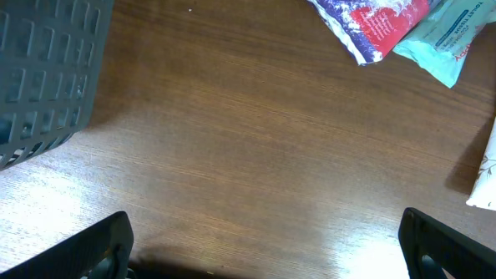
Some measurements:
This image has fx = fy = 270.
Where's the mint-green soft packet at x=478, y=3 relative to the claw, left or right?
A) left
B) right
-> B)
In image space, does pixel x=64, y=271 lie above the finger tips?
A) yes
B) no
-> B)
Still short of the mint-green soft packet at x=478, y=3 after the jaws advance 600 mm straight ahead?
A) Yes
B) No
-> B)
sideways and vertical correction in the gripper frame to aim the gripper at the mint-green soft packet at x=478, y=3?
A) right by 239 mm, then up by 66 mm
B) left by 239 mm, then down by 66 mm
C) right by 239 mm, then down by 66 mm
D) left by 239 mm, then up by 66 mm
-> A)
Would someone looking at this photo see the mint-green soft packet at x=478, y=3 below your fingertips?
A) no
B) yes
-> A)
